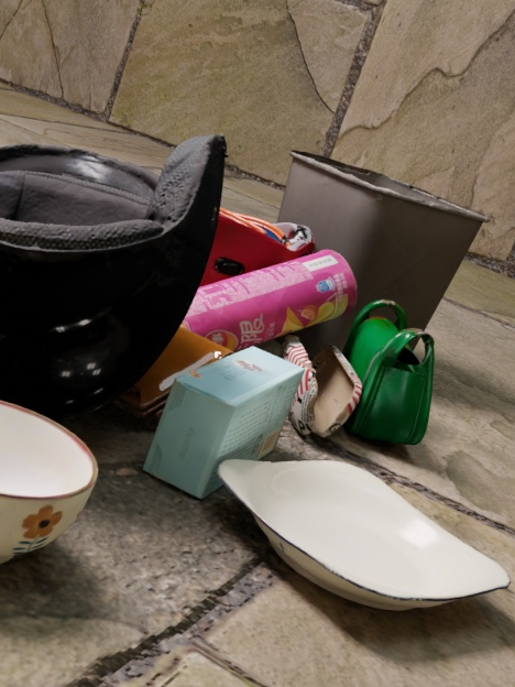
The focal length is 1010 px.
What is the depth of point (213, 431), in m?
0.740
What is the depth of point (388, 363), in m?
0.924
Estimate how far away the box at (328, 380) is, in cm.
94.1
